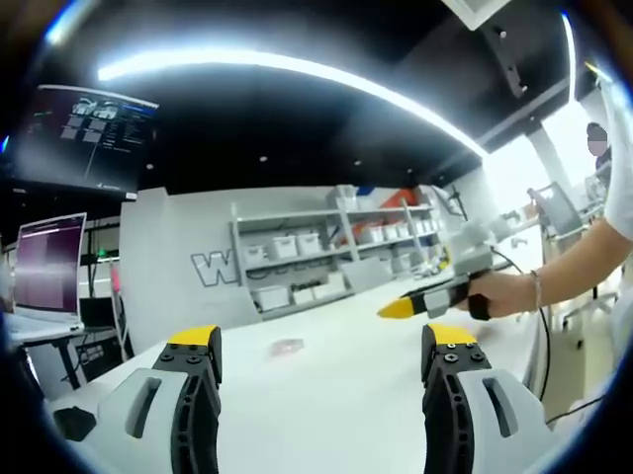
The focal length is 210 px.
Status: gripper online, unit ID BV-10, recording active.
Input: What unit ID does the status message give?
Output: BV-10
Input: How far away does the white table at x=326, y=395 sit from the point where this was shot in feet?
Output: 0.7
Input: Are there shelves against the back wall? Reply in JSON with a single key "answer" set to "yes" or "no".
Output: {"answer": "yes"}
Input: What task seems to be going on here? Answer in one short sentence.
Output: Someone seems to be operating a hand-held gripper device over a white table.
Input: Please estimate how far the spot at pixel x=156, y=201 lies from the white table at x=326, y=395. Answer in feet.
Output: 10.4
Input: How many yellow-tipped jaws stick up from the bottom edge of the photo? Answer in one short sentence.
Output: There are two yellow-tipped jaws at the bottom edge.
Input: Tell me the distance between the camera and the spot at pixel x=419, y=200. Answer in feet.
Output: 15.2
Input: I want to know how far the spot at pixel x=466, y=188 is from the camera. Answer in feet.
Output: 14.1
